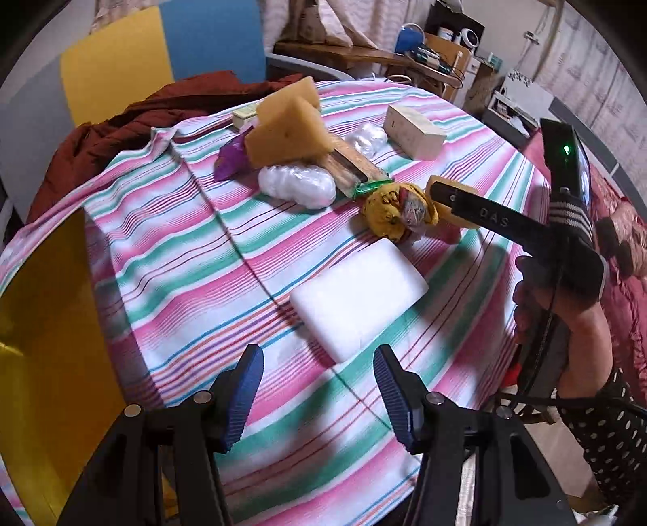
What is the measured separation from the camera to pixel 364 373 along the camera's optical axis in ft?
0.550

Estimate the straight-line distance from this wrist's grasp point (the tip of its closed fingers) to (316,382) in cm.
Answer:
4.7

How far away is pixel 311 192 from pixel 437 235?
14.1cm

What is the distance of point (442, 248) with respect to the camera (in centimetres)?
23.3

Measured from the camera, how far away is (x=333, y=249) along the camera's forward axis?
21.8cm

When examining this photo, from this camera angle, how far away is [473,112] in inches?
68.19

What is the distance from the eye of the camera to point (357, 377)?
0.544ft

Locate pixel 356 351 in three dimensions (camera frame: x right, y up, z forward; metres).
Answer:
(0.026, -0.047, 0.162)

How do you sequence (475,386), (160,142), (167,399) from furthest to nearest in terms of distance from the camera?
(160,142) > (475,386) > (167,399)

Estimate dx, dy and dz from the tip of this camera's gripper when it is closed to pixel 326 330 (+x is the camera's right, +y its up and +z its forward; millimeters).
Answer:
(6, 4, 29)

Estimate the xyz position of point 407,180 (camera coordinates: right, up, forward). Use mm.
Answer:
(116, 134, 290)

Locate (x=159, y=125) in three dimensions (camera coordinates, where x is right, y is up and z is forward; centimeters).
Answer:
(-31.9, 31.5, 34.8)

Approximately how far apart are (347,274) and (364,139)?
21.7 cm

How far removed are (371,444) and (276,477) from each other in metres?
0.070

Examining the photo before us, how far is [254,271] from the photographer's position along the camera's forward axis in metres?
0.199

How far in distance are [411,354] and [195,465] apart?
17.0 centimetres

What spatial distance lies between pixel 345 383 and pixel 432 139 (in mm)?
338

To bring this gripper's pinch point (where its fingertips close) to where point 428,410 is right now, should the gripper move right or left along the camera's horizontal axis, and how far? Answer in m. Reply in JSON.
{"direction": "right", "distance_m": 0.038}

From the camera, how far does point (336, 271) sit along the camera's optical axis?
17.3 cm

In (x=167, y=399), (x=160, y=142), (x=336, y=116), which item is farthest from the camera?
(x=336, y=116)

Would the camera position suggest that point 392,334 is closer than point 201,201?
Yes

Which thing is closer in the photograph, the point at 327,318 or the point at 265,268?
the point at 327,318

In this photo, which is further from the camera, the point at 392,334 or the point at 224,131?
the point at 224,131

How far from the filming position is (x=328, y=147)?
0.691ft

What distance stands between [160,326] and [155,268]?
5.5 centimetres

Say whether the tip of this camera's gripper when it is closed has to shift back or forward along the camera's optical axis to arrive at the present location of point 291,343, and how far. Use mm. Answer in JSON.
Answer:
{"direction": "forward", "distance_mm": 43}

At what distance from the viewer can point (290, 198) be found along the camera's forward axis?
23.2cm
